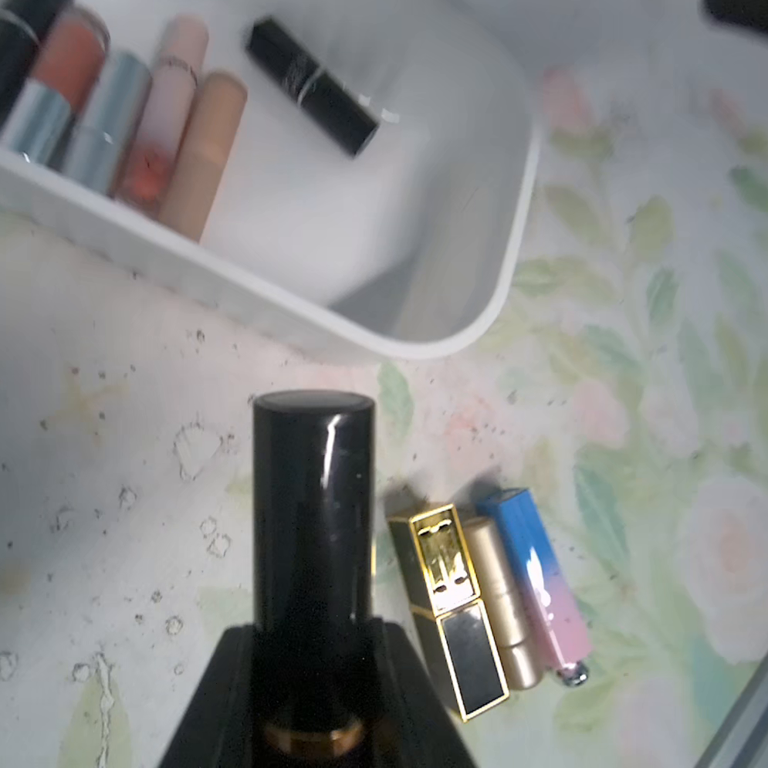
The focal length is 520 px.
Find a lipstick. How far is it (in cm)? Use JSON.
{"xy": [273, 49], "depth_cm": 25.3}
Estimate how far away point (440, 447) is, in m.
0.26
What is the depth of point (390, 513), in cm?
23.9
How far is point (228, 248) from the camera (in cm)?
24.4
